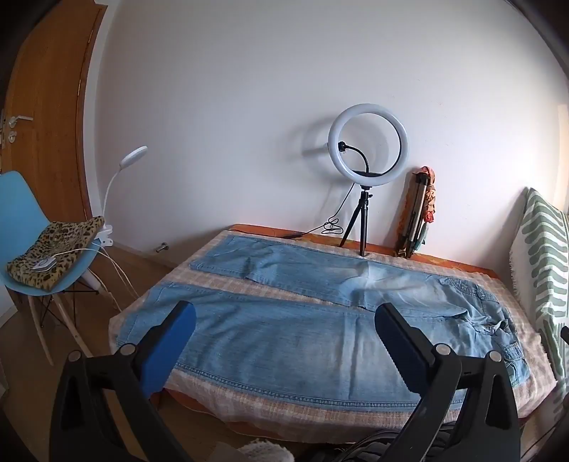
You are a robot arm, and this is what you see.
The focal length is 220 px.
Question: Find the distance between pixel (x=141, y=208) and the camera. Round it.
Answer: About 106 centimetres.

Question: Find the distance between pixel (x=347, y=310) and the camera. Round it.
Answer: About 43 centimetres.

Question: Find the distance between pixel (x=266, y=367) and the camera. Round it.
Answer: About 30 centimetres.

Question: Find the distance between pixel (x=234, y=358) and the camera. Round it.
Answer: About 31 centimetres.

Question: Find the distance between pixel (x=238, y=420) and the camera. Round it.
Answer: About 28 centimetres.

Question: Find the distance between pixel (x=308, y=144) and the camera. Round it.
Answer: About 70 centimetres.

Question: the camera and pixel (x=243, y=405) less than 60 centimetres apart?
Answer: Yes.

